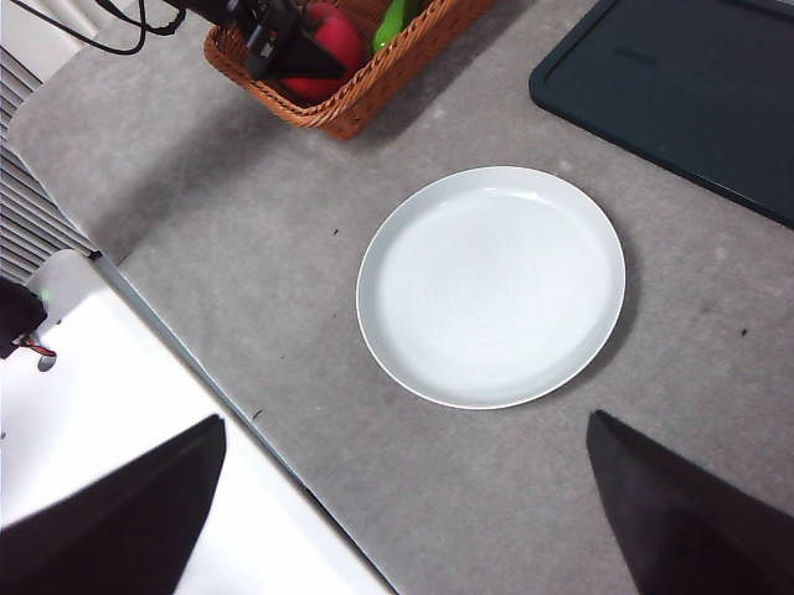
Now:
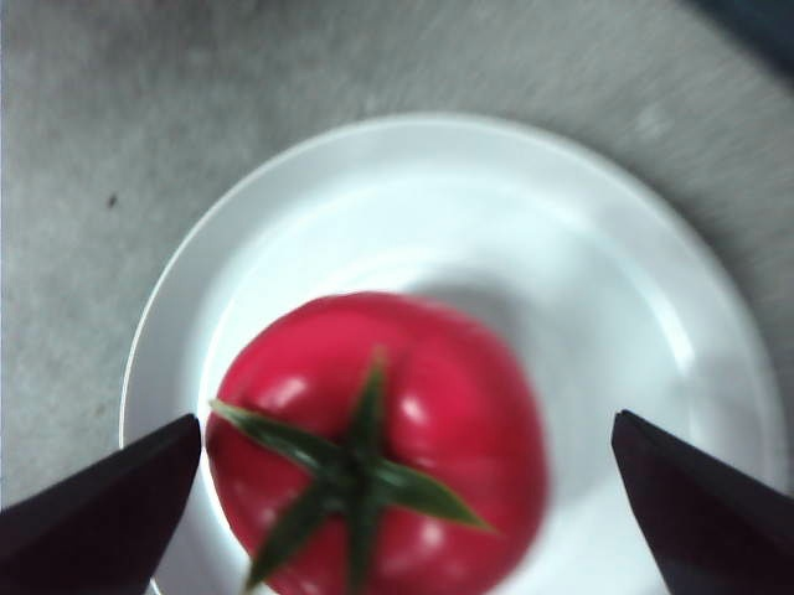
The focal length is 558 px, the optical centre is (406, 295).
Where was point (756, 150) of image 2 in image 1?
[606, 168]
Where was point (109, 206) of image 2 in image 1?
[334, 233]
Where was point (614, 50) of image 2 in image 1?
[547, 144]
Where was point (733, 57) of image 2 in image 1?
[593, 140]
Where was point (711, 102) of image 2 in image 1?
[587, 155]
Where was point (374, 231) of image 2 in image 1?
[457, 219]
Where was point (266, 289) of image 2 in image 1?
[412, 248]
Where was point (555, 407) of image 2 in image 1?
[542, 267]
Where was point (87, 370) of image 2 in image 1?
[327, 300]
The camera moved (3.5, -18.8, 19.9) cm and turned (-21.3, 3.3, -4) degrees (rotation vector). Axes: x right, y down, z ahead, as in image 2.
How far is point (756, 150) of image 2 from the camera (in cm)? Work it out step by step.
Match in image 1: (606, 168)
Lens distortion: small
Without the rotation = (606, 168) rotated by (21.3, -3.3, 4) degrees = (618, -60)
Shift in y = -60 − 150 = -210 px
Pixels from centre = -60 − 295 = -355 px
Depth = (focal length × move down − pixels from centre × move ahead) ÷ shift = (558 × (-18.8) − (-355) × 19.9) ÷ (-210) = (-10490.4 − (-7064.5)) ÷ (-210) = -3425.9 ÷ (-210) = 16.3 cm
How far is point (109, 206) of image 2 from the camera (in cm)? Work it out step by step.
Match in image 1: (334, 233)
Lens distortion: small
Without the rotation = (334, 233) rotated by (21.3, -3.3, 4) degrees = (303, -6)
Shift in y = -6 − 206 = -212 px
Pixels from centre = -6 − 295 = -301 px
Depth = (focal length × move down − pixels from centre × move ahead) ÷ shift = (558 × (-18.8) − (-301) × 19.9) ÷ (-212) = (-10490.4 − (-5989.9)) ÷ (-212) = -4500.5 ÷ (-212) = 21.2 cm
